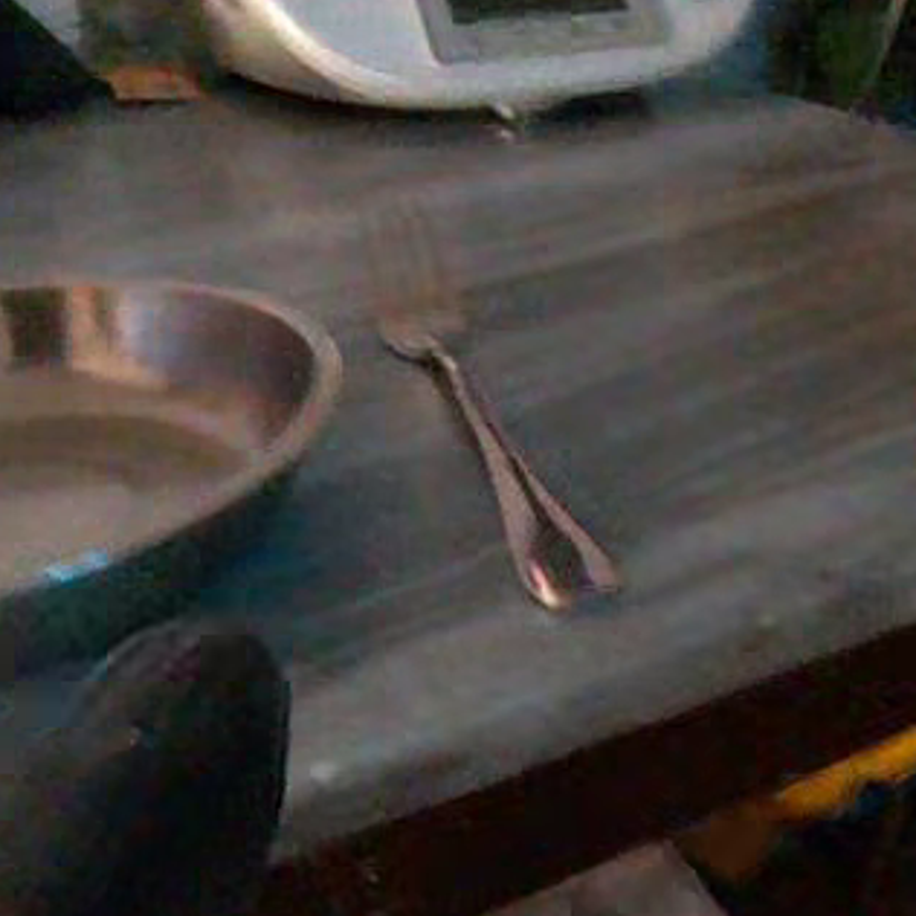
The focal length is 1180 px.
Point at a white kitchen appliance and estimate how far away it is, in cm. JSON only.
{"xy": [401, 24], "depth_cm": 52.8}
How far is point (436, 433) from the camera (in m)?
0.29
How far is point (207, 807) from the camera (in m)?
0.08
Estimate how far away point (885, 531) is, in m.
0.26
